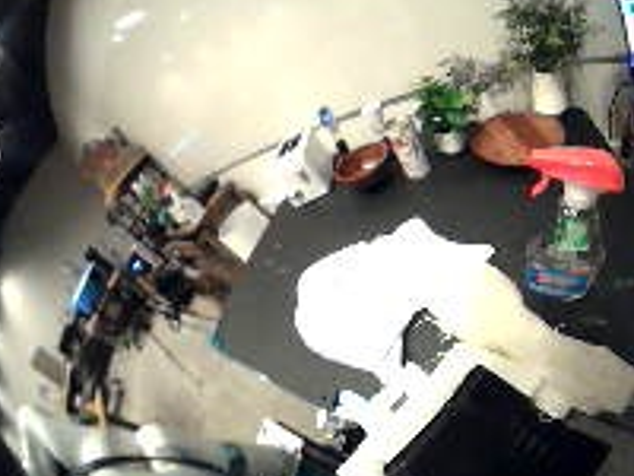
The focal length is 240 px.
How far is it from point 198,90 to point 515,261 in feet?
5.09

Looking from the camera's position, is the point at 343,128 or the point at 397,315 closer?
the point at 397,315

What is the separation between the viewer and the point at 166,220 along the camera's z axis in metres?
1.71

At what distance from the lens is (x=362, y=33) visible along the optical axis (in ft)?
2.04

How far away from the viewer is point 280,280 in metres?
0.73

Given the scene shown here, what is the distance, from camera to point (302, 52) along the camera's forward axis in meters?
0.77

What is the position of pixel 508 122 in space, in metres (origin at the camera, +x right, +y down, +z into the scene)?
(0.531, -0.330, 0.489)

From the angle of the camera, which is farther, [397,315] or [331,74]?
[331,74]

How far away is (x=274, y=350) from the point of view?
1.925 feet

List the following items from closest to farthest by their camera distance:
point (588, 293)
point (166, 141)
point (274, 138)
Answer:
point (588, 293) < point (274, 138) < point (166, 141)

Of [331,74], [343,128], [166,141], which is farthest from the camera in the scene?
[166,141]

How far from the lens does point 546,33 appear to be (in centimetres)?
24.4

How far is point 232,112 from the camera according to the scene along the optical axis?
1176mm

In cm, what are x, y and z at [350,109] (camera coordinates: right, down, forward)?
(11.6, -52.0, 89.1)

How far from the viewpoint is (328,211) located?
807 millimetres

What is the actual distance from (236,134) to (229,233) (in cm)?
55.5

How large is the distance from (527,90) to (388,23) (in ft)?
1.67

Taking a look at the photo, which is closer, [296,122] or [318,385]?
[318,385]

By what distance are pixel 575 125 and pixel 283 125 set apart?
1.17 meters

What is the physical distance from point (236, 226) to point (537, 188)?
1.37m

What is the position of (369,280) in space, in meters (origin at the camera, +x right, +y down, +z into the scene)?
(0.103, 0.089, 0.481)

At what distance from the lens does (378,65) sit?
69.2 centimetres

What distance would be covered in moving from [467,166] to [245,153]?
1244 mm
